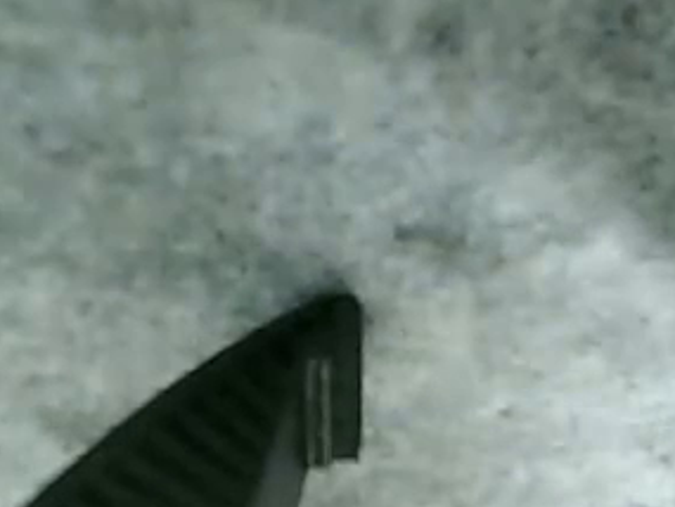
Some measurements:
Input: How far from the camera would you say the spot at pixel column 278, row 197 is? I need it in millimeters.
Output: 103 mm
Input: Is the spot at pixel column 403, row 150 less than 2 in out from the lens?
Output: No
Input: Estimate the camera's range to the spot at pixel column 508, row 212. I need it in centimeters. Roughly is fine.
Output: 11 cm
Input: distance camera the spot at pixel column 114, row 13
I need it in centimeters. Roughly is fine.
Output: 9 cm
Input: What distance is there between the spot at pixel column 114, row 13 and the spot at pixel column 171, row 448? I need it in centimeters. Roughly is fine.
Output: 4 cm
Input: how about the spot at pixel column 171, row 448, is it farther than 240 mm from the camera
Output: No
